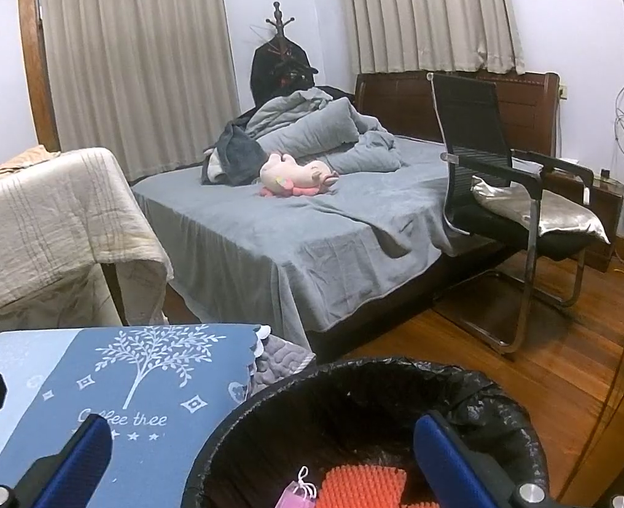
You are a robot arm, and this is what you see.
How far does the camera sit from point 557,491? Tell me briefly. Point 557,491 has a depth from the camera of 670 millimeters.
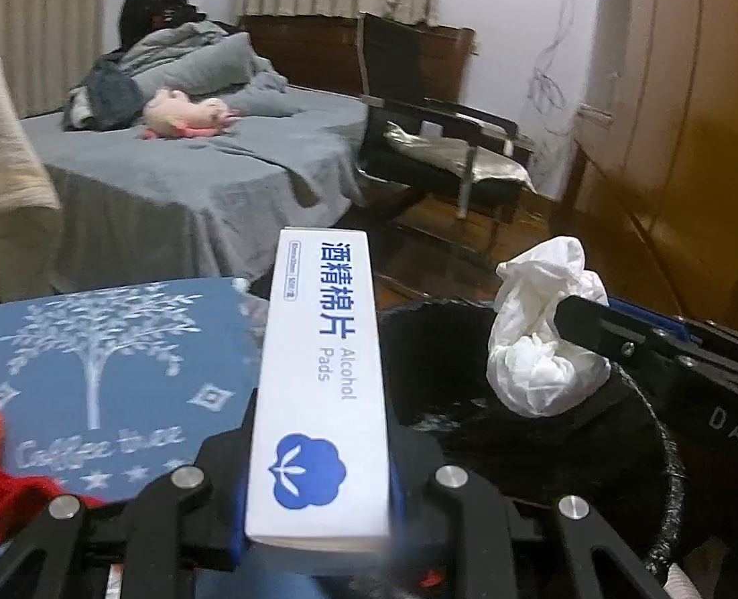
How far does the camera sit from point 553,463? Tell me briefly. Point 553,463 has a depth from the camera of 374 millimeters.
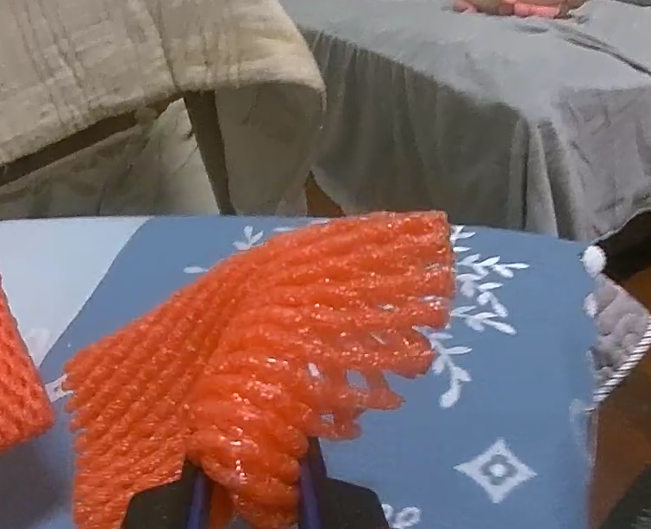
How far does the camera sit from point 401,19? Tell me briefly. Point 401,19 has a depth from the camera of 1076 millimeters.
